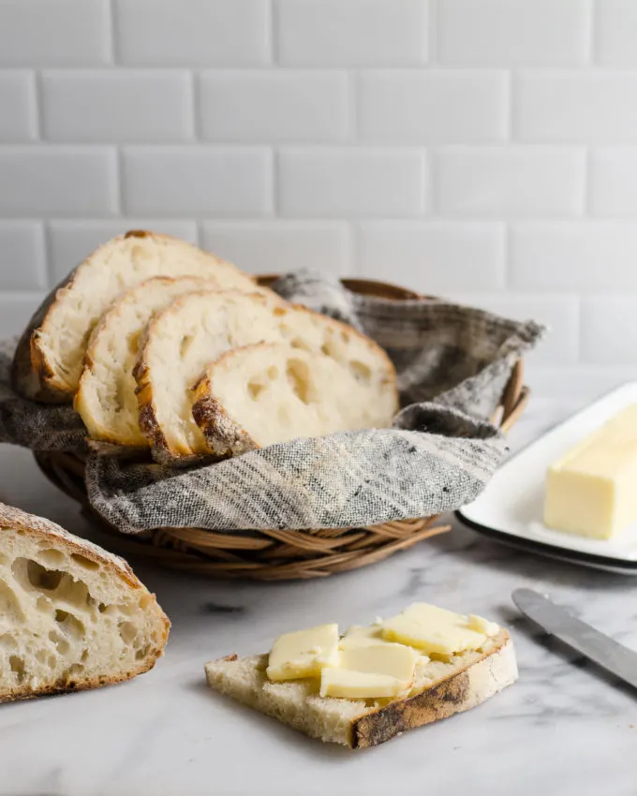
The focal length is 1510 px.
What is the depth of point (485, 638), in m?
0.639
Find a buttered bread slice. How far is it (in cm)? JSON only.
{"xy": [374, 676], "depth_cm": 60.8}
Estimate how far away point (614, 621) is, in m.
0.687
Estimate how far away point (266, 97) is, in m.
0.985
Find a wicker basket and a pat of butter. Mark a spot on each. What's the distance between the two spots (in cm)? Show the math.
Wicker basket: at (274, 541), depth ≈ 68.4 cm
Pat of butter: at (433, 630), depth ≈ 64.1 cm
Gap across the image ≈ 7.6 cm
Depth gap = 68.4 - 64.1 = 4.3 cm
Straight-line distance = sqrt(gap across the image^2 + depth gap^2) = sqrt(7.6^2 + 4.3^2) = 8.7 cm
